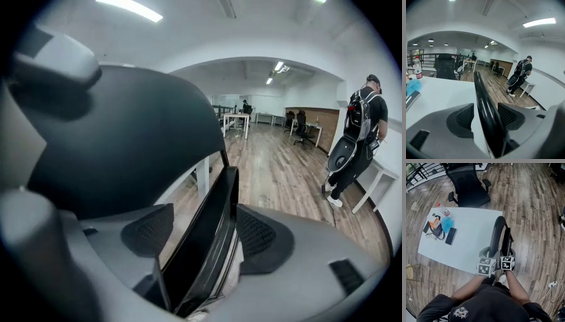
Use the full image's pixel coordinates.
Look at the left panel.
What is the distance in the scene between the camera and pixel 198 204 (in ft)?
3.355

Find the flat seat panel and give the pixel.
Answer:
(210, 242)

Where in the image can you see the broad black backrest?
[125, 151]
